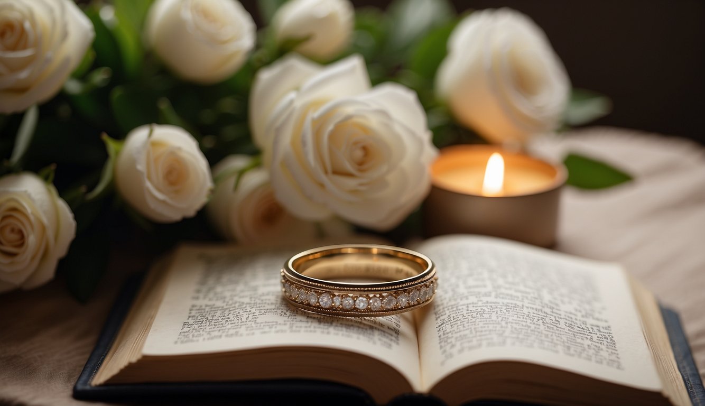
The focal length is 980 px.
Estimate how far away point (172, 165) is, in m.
0.194
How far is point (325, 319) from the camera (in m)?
0.180
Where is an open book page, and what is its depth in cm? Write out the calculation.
Position in the image: (261, 314)
Opposite edges: (166, 293), (417, 345)
Apparent size = sqrt((417 - 166)^2 + (345 - 293)^2) = 256 px
Physical size: about 4.7 cm
Depth = focal length * physical size / apparent size = 980 * 4.7 / 256 = 18.0 cm
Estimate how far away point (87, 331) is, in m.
0.194
